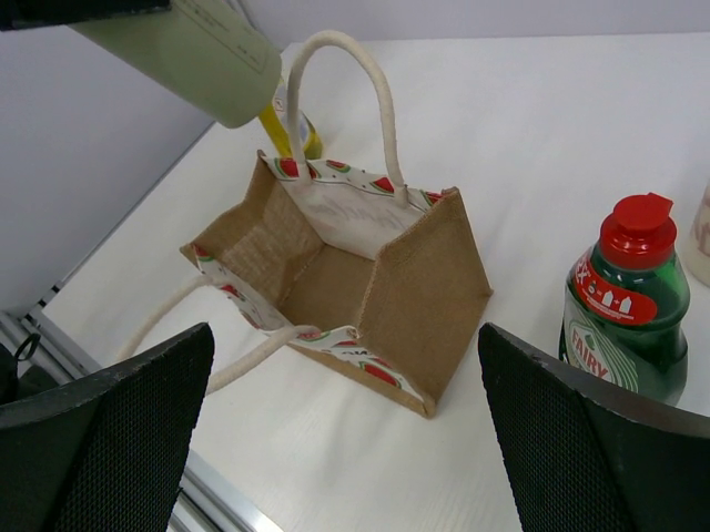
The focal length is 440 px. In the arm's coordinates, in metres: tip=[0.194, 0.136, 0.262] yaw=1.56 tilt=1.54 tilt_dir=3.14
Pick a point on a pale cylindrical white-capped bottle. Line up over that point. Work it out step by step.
Pale cylindrical white-capped bottle: pixel (189, 55)
Where the gripper would land: (461, 484)
Gap right in the image ≈ -0.091 m
Gap up in the image ≈ 0.192 m
Image right, in the arm's axes = (cos(yaw), sin(yaw)) = (cos(1.56), sin(1.56)) = (0.011, 1.000)
Image up, in the arm's axes = (-sin(yaw), cos(yaw)) = (-1.000, 0.011)
Move = gap right * image right + gap up * image up = -0.091 * (0.011, 1.000) + 0.192 * (-1.000, 0.011) = (-0.193, -0.089) m
Target = tip + move = (0.194, 0.136) + (-0.193, -0.089) = (0.001, 0.047) m
Distance to move = sqrt((-0.193)^2 + (-0.089)^2) = 0.213 m
Lined up before the move (within 0.02 m)? 0.213 >= 0.02, so no
